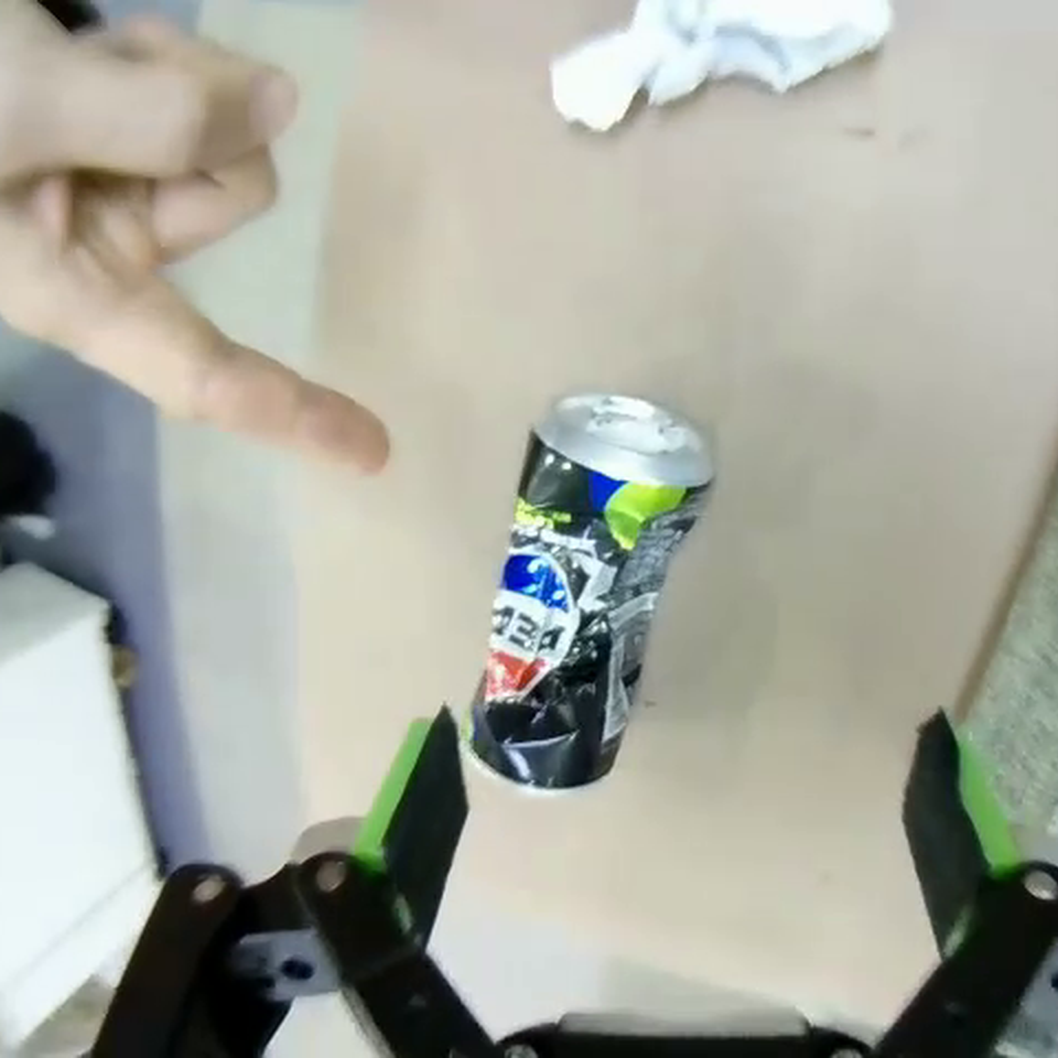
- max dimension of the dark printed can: 12.0 centimeters
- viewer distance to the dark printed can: 21.5 centimeters
